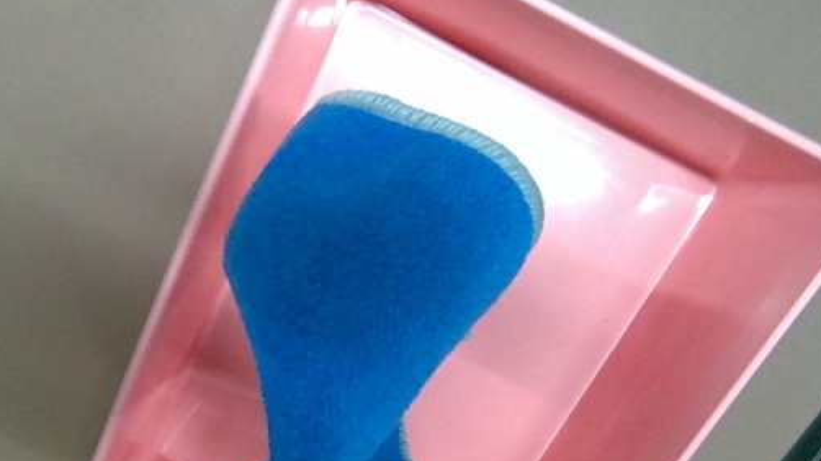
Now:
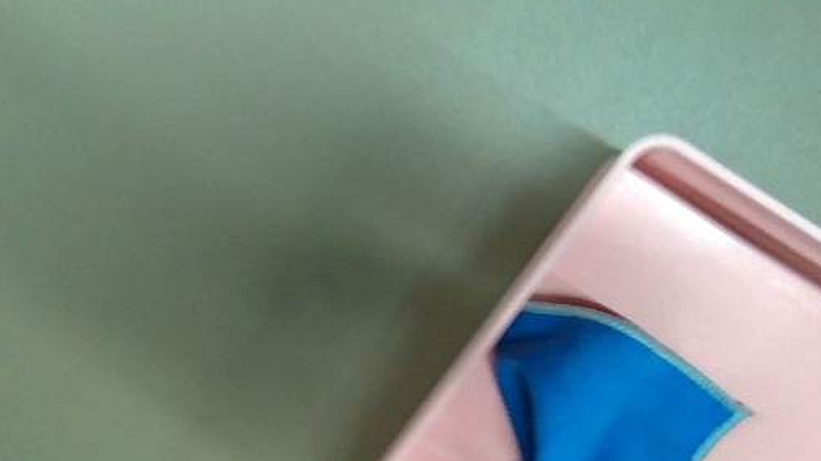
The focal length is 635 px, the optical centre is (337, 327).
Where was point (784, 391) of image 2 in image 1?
[552, 217]
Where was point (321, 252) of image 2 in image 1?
[77, 144]
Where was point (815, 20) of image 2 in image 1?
out of view
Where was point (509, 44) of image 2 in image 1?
out of view
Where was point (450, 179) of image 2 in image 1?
[194, 42]
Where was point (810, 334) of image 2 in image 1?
[563, 153]
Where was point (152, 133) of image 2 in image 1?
out of view
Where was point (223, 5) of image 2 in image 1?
out of view
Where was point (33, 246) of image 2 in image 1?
out of view
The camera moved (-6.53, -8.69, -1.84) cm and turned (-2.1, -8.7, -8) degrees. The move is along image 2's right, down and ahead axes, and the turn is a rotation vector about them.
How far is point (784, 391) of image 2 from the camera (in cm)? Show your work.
Match in image 1: (552, 217)
Lens distortion: small
Corrected for the turn = (552, 217) rotated by (2.1, 8.7, 8) degrees = (684, 225)
Disparity in y = 225 − 391 = -166 px
Pixels from centre = 225 − 327 = -102 px
Depth = (focal length × move down − pixels from centre × move ahead) / disparity = (635 × (-8.69) − (-102) × (-1.84)) / (-166) = (-5518.15 − 187.68) / (-166) = -5705.83 / (-166) = 34.4 cm
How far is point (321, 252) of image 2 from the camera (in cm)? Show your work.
Match in image 1: (77, 144)
Lens distortion: small
Corrected for the turn = (77, 144) rotated by (2.1, 8.7, 8) degrees = (209, 101)
Disparity in y = 101 − 252 = -151 px
Pixels from centre = 101 − 327 = -226 px
Depth = (focal length × move down − pixels from centre × move ahead) / disparity = (635 × (-8.69) − (-226) × (-1.84)) / (-151) = (-5518.15 − 415.84) / (-151) = -5933.99 / (-151) = 39.3 cm
